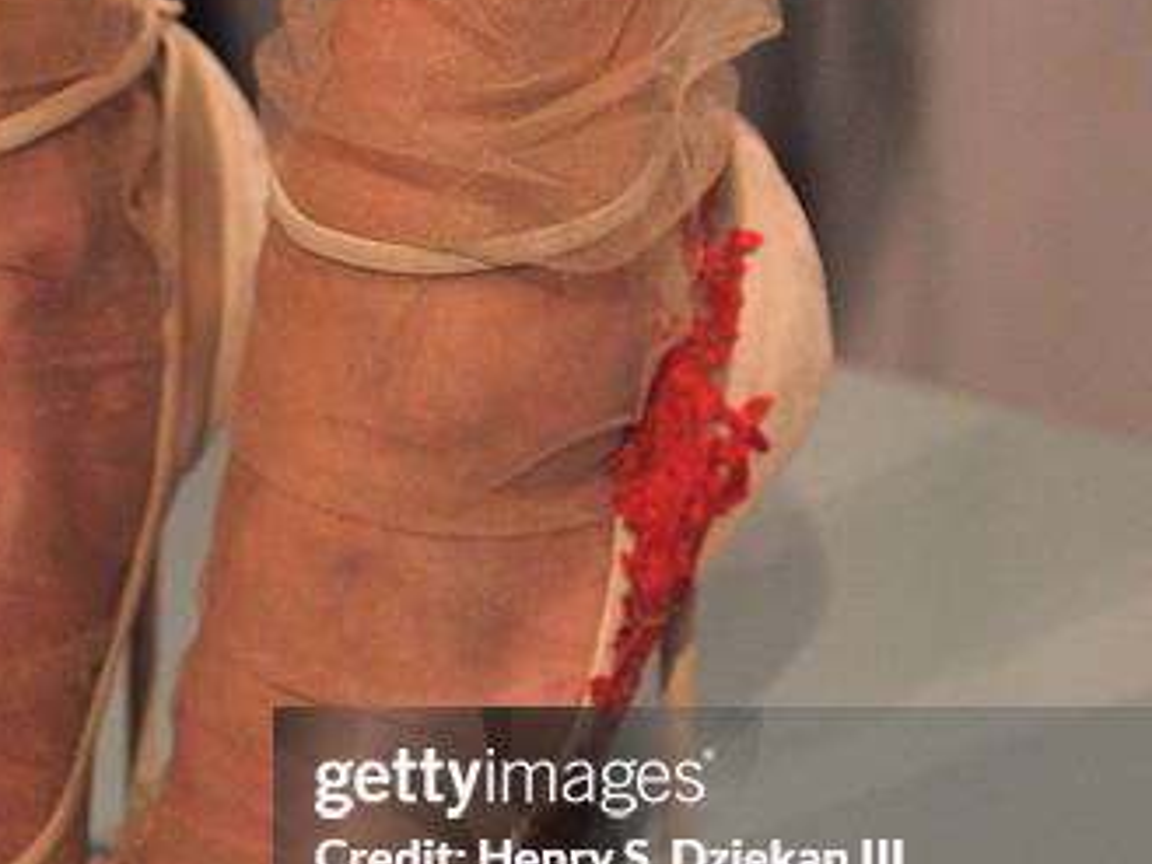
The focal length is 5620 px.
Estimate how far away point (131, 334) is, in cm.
116.0
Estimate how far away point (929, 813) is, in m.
1.246
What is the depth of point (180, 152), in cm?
118.7
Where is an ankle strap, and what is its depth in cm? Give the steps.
Position in the image: (453, 257)
Endpoints: (299, 246), (649, 201)
Size in pixels = sqrt((649 - 299)^2 + (246 - 201)^2) = 353 px
Actual size ≈ 6.7 cm
Distance from the camera = focal length * actual size / size in pixels = 5620 * 6.7 / 353 = 106.7 cm
